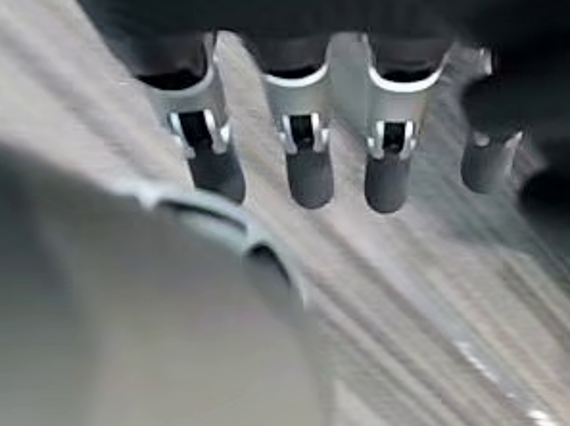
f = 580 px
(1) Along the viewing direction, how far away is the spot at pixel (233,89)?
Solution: 56.8 cm.
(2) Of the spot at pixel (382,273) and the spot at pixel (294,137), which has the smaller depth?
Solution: The spot at pixel (294,137) is closest.
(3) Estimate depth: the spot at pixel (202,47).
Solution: Maybe 11.8 cm.
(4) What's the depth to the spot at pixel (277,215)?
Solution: Roughly 57.7 cm from the viewpoint.
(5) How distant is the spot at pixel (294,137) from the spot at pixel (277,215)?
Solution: 41.0 cm
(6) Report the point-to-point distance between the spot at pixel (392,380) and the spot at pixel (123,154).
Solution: Roughly 35.8 cm.
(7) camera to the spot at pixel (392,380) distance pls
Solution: 60.6 cm, roughly.
